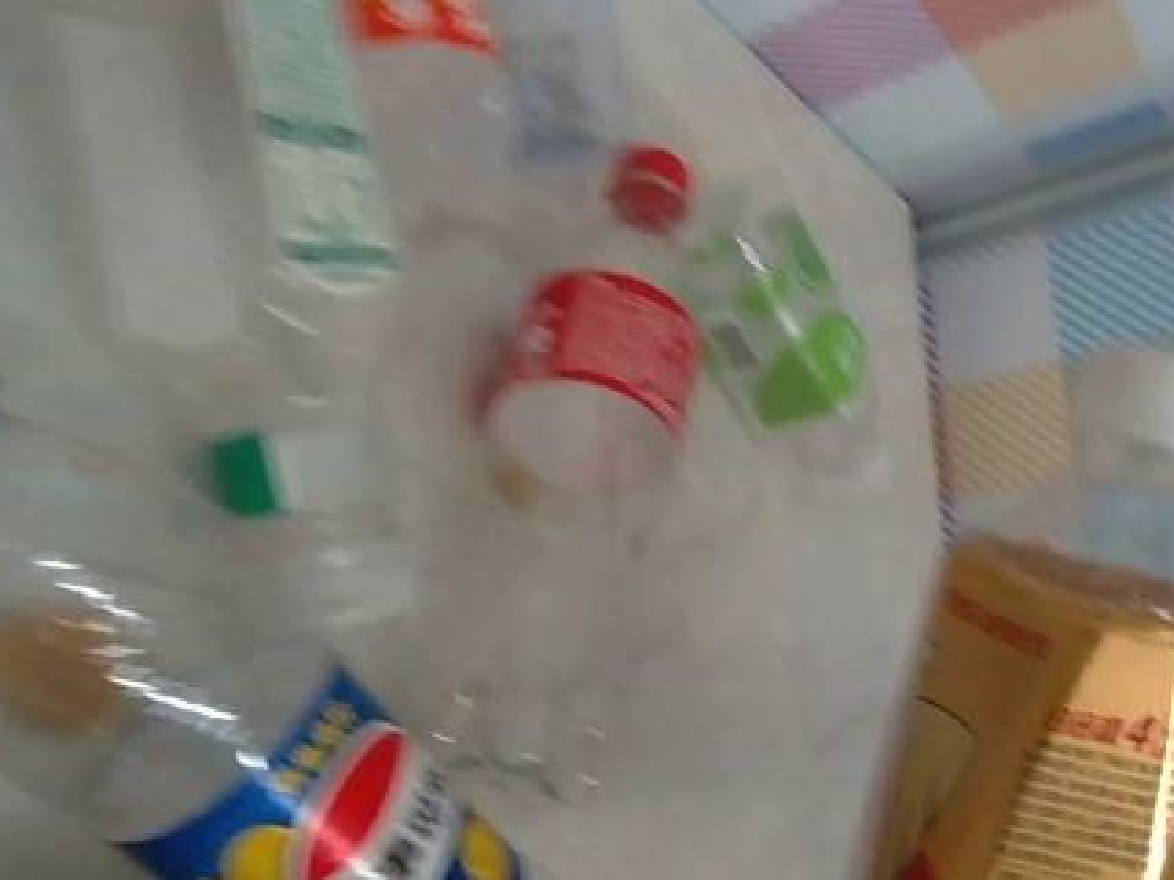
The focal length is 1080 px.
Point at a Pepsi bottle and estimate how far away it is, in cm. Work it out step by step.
Position in the image: (83, 628)
Edge pixels: (118, 846), (298, 628)
Size in pixels = √((298 − 118)² + (846 − 628)²) = 283 px
Real size ≈ 5.3 cm
Distance = focal length × real size / size in pixels = 1080 × 5.3 / 283 = 20.2 cm
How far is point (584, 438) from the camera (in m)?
0.322
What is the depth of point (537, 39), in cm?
33.8
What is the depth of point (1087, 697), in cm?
19.3
